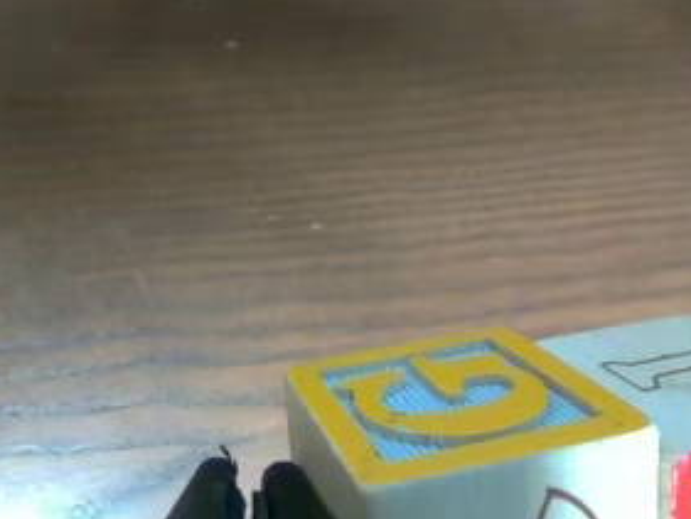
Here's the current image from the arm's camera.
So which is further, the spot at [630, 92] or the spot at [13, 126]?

Looks like the spot at [630, 92].

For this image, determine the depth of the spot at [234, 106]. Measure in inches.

Depth: 8.9 inches.

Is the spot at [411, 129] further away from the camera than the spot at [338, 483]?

Yes

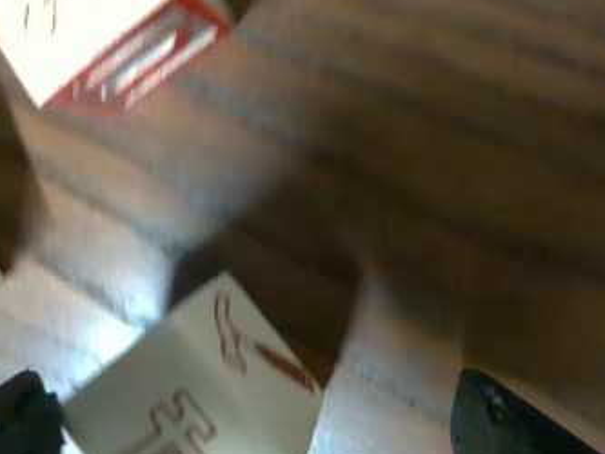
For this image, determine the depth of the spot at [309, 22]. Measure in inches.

Depth: 4.4 inches.

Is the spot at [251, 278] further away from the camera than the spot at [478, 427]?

Yes

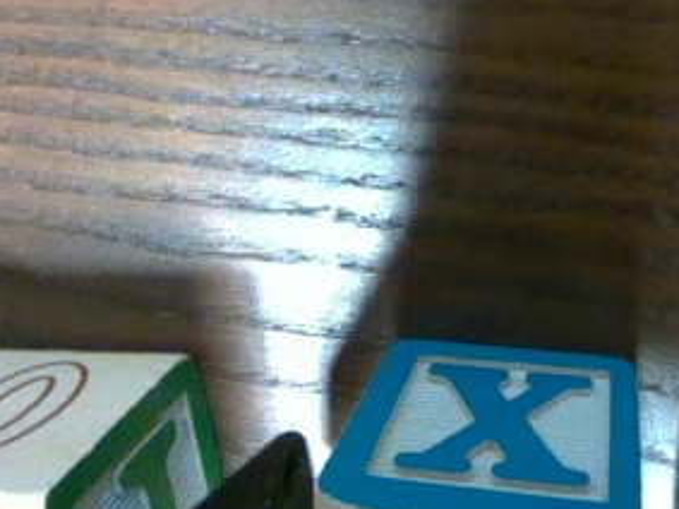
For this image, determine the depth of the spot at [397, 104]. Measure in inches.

Depth: 3.4 inches.

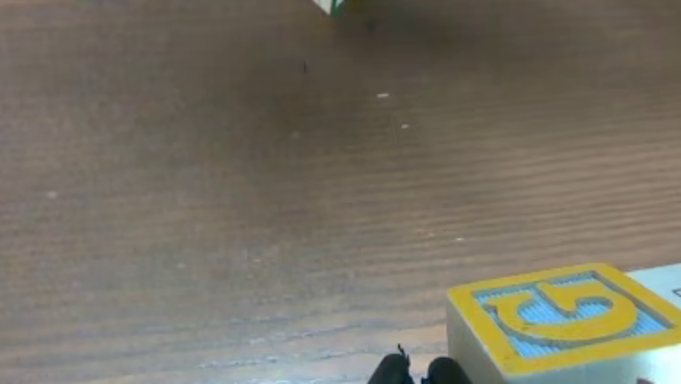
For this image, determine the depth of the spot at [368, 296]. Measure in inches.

Depth: 10.2 inches.

